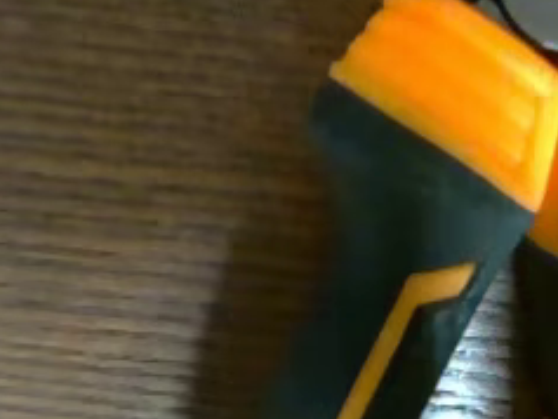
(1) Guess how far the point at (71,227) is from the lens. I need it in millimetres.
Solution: 89
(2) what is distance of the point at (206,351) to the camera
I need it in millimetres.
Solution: 95
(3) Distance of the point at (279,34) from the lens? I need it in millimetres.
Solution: 85
